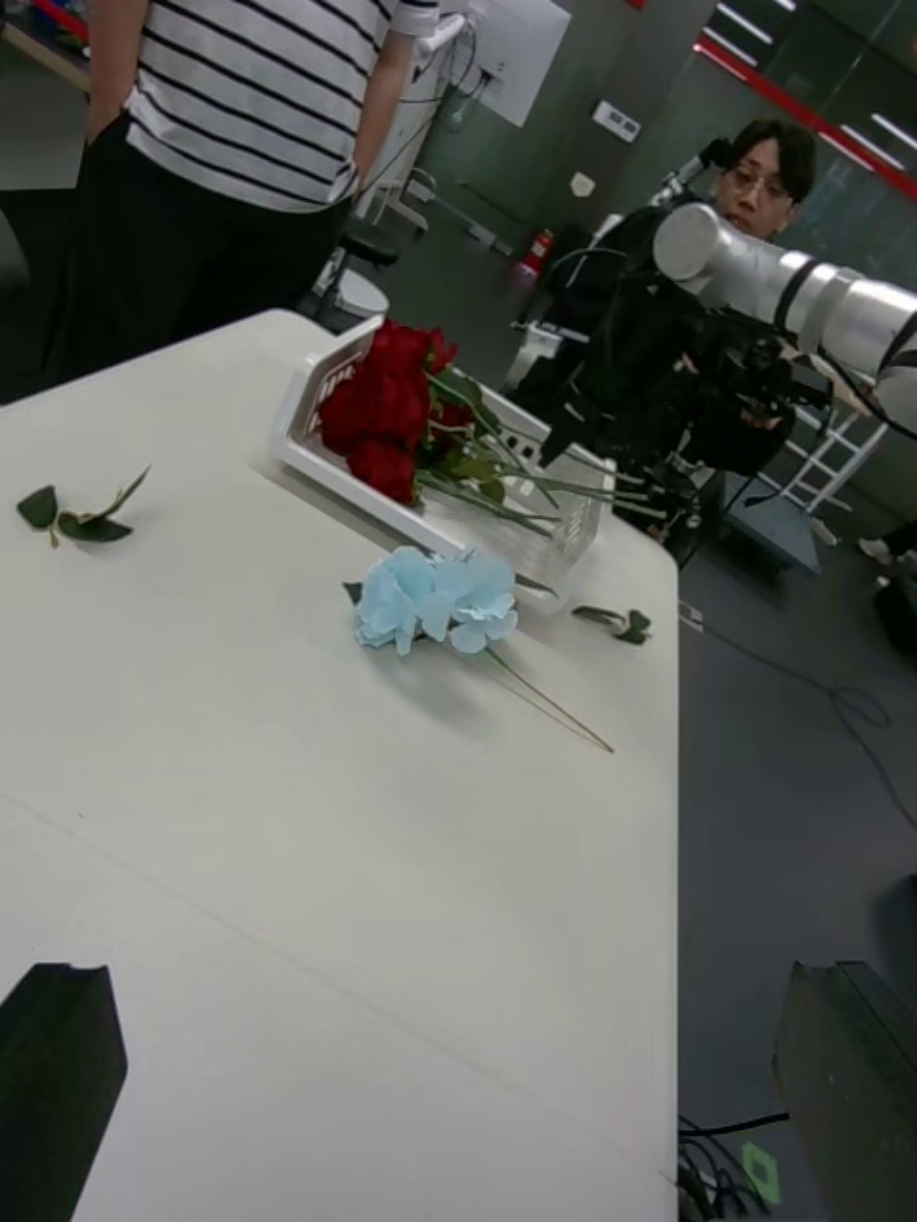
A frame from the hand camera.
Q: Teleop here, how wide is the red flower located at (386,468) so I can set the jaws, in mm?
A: 48 mm
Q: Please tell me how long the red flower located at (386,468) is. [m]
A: 0.076 m
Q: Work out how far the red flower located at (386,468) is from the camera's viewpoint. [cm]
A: 80.3 cm
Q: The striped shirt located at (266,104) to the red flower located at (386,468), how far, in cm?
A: 69.4 cm
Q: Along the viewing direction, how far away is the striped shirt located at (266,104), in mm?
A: 1093 mm
